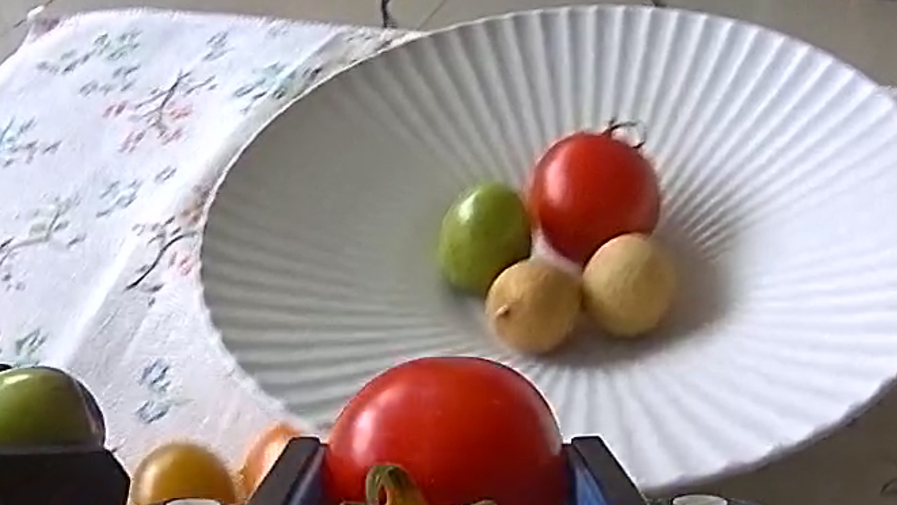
### If the gripper fingers can only open to 1.4 centimeters, is the green fruit located at (486,231) narrow enough to fit between them? (yes/no)
No.

### Does the red tomato located at (590,189) have to shift right or left so it's in the horizontal middle of the photo?
Left.

### If the green fruit located at (486,231) marks the destination, how far should the red tomato located at (590,189) travel left/right, up/down and forward/back as the camera sees it?
Left 3.0 centimeters, down 1.2 centimeters, back 0.5 centimeters.

